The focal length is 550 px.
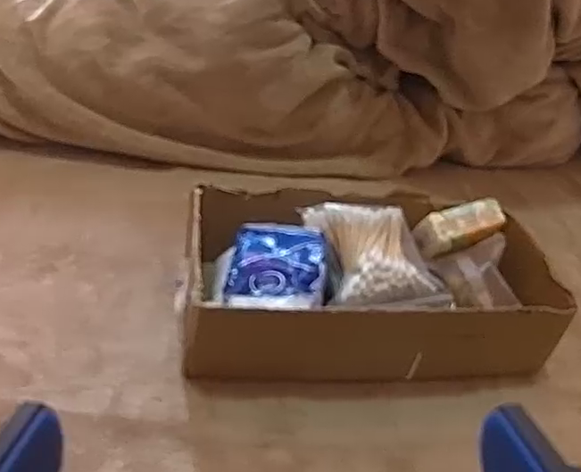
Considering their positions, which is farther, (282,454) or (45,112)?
(45,112)

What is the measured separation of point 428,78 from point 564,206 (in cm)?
23.5

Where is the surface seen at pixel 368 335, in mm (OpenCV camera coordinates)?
(45, 57, 311)

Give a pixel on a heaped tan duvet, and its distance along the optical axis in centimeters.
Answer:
[227, 45], 49.6 centimeters

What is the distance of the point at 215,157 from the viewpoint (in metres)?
0.54

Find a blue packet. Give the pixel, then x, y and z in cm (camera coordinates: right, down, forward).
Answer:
(274, 268), at (-1.0, 1.9, 32.9)

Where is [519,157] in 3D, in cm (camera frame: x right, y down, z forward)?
(29.8, -10.4, 66.6)

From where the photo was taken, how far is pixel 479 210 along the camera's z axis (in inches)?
14.93

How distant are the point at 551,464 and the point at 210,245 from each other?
1.095 feet

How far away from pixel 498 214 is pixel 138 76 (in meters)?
0.35

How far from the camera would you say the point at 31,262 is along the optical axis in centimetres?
38.9

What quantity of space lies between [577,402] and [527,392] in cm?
4.3

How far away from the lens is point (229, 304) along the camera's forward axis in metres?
0.31

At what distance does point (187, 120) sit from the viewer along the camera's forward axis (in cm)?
52.5

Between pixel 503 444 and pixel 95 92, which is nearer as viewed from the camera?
pixel 503 444

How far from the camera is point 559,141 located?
2.226ft

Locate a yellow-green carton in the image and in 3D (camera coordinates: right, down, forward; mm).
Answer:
(459, 225), at (117, -8, 370)

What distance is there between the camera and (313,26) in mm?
550

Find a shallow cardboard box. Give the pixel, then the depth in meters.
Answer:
[359,343], 0.315 meters

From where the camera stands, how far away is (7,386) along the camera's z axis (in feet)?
0.95

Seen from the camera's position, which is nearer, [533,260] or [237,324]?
[237,324]
